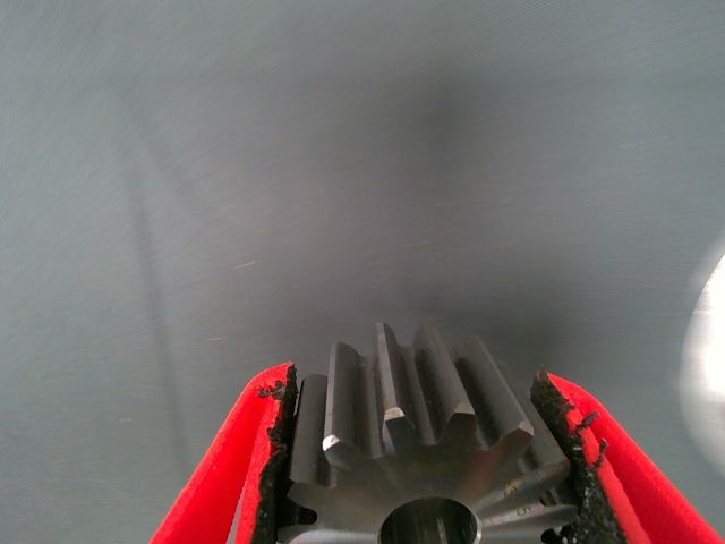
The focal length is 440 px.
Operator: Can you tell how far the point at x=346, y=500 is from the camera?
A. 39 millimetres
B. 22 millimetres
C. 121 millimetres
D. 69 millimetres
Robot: D
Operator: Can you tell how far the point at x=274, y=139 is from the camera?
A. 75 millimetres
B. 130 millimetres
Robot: B
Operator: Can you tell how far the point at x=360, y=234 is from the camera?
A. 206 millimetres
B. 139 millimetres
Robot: B
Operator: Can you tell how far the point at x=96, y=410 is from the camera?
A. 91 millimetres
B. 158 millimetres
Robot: B
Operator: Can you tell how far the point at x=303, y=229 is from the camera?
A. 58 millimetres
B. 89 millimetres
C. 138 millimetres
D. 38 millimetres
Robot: C
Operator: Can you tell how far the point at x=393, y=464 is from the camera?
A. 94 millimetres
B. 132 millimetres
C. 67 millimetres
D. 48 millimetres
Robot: C
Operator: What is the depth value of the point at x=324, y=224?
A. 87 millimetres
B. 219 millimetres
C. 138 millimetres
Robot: C
